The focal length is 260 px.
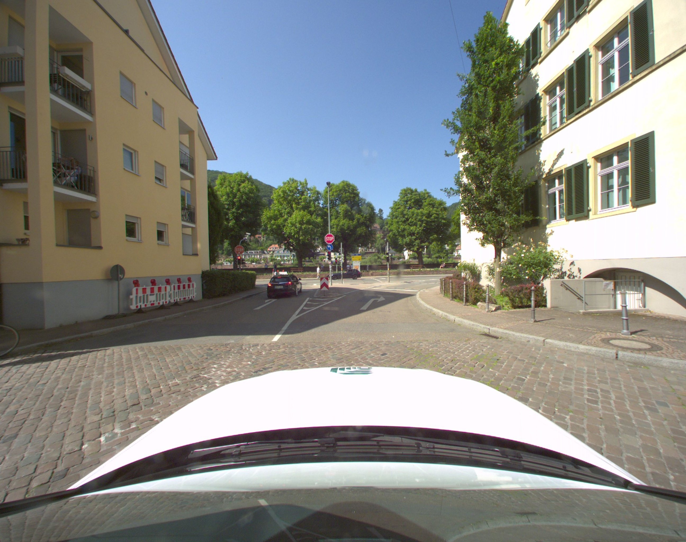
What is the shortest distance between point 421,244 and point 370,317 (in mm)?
37179

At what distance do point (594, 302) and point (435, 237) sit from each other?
36324mm

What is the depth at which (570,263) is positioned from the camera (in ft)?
30.2

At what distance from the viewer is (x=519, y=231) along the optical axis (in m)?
10.1

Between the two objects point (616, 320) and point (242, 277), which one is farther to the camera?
point (242, 277)

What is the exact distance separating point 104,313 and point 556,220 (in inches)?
672

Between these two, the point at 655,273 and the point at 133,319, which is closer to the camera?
the point at 655,273

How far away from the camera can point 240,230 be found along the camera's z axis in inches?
1580

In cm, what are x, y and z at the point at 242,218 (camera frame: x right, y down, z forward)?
(-1689, -807, 4103)

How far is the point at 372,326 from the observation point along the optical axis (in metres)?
7.16

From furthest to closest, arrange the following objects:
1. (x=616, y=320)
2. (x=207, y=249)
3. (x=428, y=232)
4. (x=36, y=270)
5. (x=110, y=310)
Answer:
1. (x=428, y=232)
2. (x=207, y=249)
3. (x=110, y=310)
4. (x=36, y=270)
5. (x=616, y=320)

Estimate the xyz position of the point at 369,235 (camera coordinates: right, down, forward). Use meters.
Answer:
(3.61, -5.63, 42.67)

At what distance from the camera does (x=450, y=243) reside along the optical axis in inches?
1744

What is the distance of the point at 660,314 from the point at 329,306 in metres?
10.1

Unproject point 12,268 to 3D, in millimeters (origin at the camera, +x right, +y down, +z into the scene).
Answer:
(-9529, -20, 7294)

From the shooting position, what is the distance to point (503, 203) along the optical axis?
9.99m

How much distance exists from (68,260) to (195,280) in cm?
674

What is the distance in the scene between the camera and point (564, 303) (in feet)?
27.3

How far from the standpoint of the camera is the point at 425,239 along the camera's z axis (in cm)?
4750

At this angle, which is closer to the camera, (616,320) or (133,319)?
(616,320)

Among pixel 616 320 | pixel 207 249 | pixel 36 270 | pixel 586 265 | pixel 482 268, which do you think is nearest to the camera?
pixel 616 320

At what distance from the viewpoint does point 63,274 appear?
7901 millimetres

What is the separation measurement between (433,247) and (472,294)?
3625 cm
